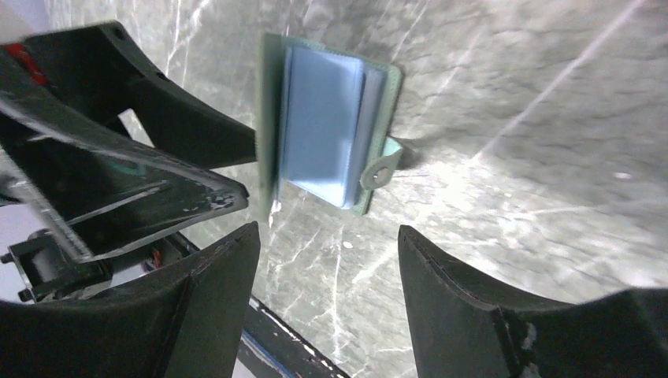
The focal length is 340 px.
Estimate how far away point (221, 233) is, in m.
0.379
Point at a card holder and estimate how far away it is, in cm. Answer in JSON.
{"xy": [325, 90], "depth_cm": 20.7}
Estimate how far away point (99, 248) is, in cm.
16.4
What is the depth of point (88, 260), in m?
0.162
